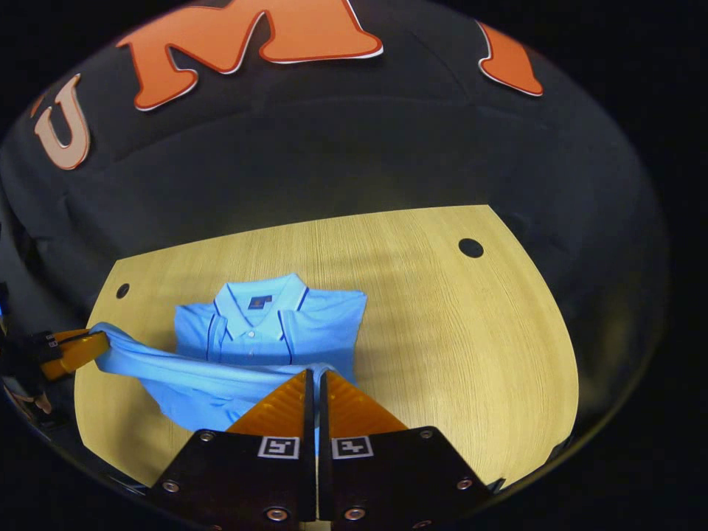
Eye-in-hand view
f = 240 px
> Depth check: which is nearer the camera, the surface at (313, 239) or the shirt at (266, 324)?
The shirt at (266, 324).
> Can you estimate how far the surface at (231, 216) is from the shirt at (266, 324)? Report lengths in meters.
About 0.271 m.
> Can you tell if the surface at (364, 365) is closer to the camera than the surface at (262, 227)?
Yep.
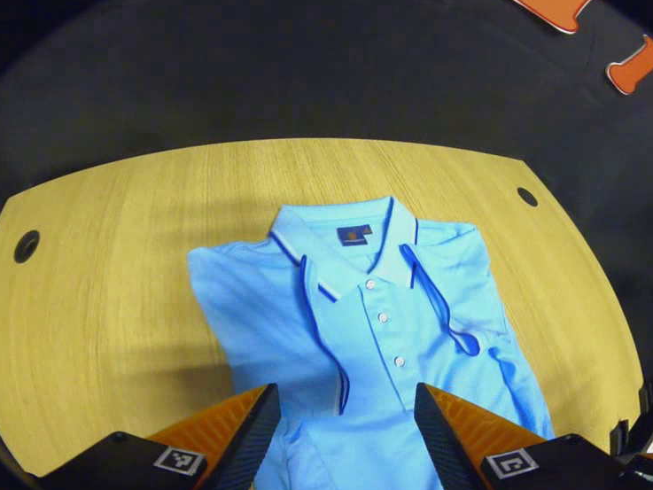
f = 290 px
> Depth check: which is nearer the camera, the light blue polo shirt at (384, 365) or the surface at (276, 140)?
The light blue polo shirt at (384, 365).
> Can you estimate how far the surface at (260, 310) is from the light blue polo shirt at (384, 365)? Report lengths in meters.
About 0.128 m.
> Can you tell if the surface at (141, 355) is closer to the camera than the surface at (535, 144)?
Yep.
